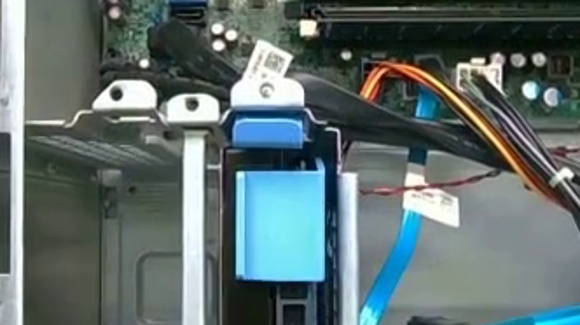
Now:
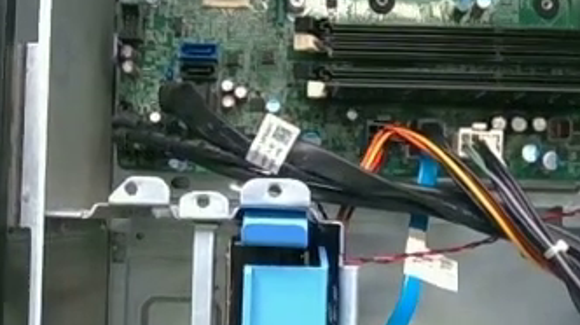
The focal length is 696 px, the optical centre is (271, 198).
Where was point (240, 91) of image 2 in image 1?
[230, 34]
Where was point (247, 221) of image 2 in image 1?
[238, 122]
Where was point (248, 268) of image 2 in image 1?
[241, 173]
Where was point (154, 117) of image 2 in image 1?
[143, 64]
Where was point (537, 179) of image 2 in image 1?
[538, 117]
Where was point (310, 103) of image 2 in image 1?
[303, 46]
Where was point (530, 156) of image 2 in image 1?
[530, 93]
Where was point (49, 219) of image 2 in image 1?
[31, 132]
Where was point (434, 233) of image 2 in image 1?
[433, 167]
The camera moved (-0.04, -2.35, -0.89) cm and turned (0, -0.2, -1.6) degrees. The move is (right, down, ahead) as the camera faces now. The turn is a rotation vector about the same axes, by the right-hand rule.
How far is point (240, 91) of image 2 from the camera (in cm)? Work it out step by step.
Same point in image 1: (230, 34)
Lens distortion: small
Without the rotation = (230, 34) rotated by (0, 0.2, 1.6) degrees = (237, 33)
Shift in y = 33 - 91 = -58 px
Pixels from centre = 33 - 198 = -165 px
Depth = (focal length * move down - pixels from centre * move ahead) / shift = (696 * (-2.35) - (-165) * (-0.89)) / (-58) = (-1635.6 - 146.85) / (-58) = -1782.45 / (-58) = 30.7 cm
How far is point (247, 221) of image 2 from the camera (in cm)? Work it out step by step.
Same point in image 1: (238, 122)
Lens distortion: small
Without the rotation = (238, 122) rotated by (0, 0.2, 1.6) degrees = (243, 121)
Shift in y = 121 - 221 = -100 px
Pixels from centre = 121 - 198 = -77 px
Depth = (focal length * move down - pixels from centre * move ahead) / shift = (696 * (-2.35) - (-77) * (-0.89)) / (-100) = (-1635.6 - 68.53) / (-100) = -1704.13 / (-100) = 17.0 cm
